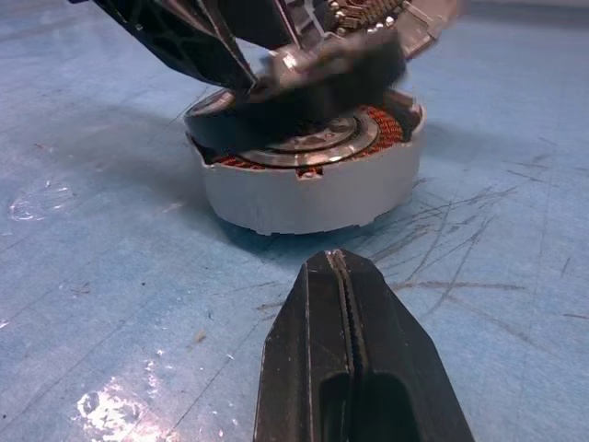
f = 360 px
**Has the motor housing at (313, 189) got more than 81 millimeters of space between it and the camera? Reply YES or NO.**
YES

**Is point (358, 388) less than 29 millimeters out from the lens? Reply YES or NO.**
NO

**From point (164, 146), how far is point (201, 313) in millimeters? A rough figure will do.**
122 millimeters

